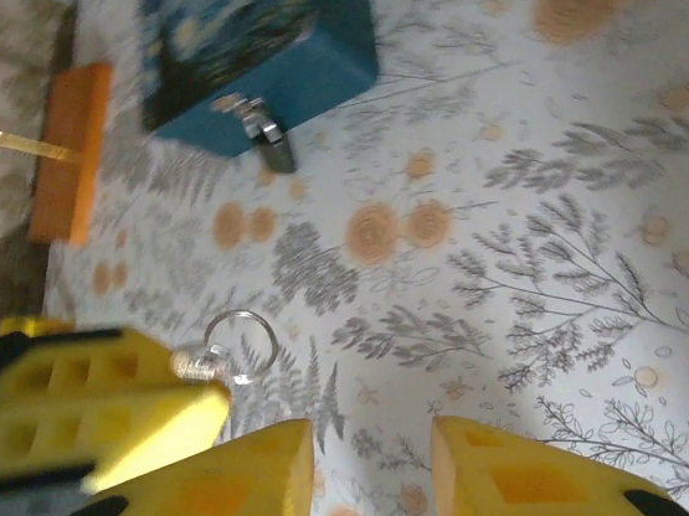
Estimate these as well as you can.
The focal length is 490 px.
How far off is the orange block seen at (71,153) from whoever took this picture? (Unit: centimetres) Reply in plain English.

I'd estimate 58.0 cm.

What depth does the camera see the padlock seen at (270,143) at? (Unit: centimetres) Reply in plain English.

Somewhere near 34.6 cm.

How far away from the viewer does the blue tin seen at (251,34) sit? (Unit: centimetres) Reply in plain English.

Estimated at 29.6 cm.

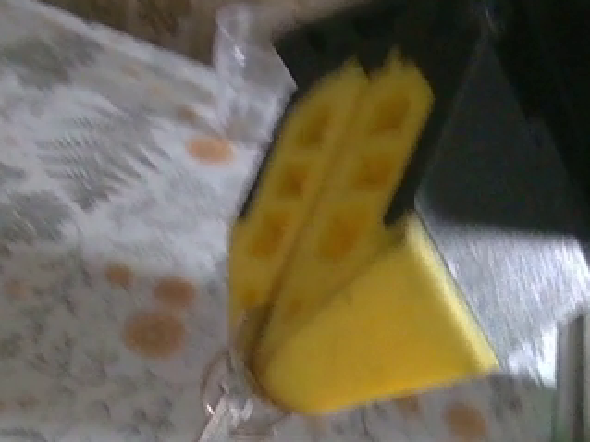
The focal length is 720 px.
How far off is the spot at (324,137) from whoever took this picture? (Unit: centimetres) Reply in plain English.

I'd estimate 14.4 cm.

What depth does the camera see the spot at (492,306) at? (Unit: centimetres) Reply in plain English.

Somewhere near 12.7 cm.

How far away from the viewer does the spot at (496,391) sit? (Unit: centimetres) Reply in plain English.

Estimated at 47.8 cm.

